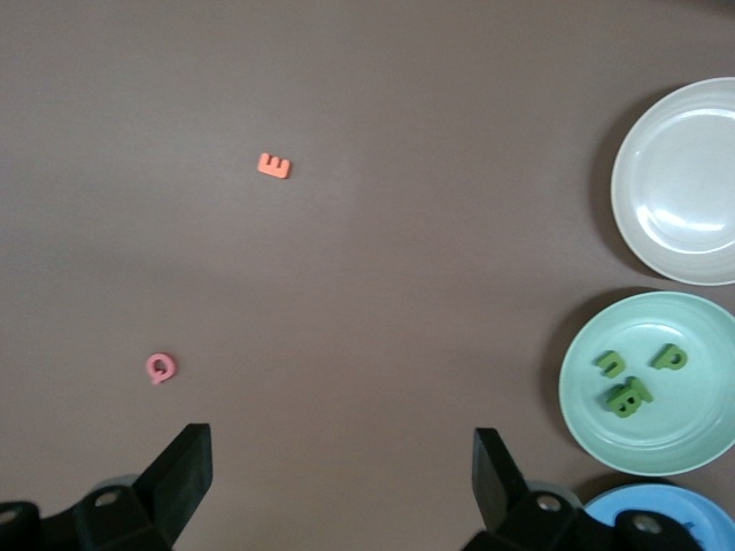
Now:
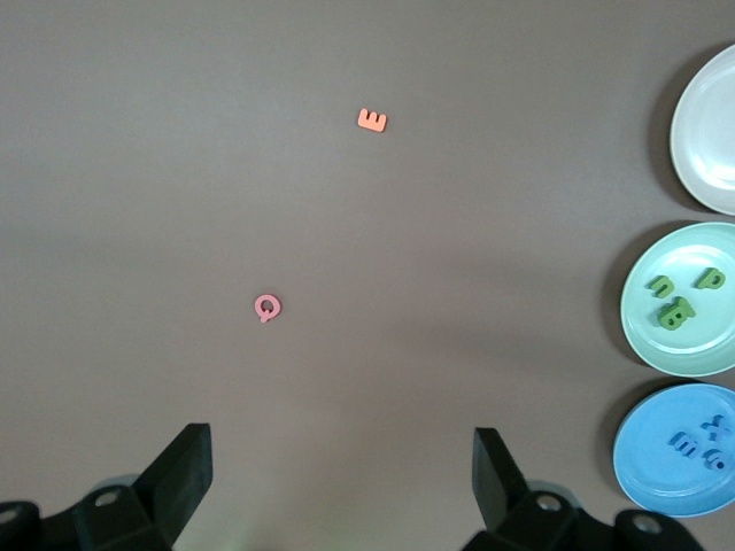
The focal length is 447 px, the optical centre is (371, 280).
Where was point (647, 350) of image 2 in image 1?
[593, 440]
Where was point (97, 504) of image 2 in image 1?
on the gripper
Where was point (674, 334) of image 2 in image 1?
[627, 422]
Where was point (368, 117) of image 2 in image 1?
[269, 162]
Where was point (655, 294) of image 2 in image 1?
[603, 372]
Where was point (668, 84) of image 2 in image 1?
[610, 131]
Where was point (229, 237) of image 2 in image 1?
[120, 288]
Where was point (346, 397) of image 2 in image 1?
[246, 474]
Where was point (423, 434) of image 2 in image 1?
[333, 523]
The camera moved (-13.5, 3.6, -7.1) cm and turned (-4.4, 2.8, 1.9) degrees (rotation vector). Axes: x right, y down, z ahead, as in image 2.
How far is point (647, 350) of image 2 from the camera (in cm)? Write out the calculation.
Match in image 1: (593, 440)
Lens distortion: small
Corrected for the turn = (593, 440) rotated by (4.4, -2.8, -1.9) degrees = (566, 392)
Disparity in x = 566 - 647 = -81 px
Pixels from centre = 566 - 371 = 195 px
Depth = (focal length * move right - pixels from centre * move ahead) / disparity = (447 * (-13.5) - 195 * (-7.1)) / (-81) = (-6034.5 - (-1384.5)) / (-81) = -4650 / (-81) = 57.4 cm
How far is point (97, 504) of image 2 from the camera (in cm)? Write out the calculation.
Match in image 1: it moves with the camera, so can't triangulate
Depth by eye: about 10.1 cm
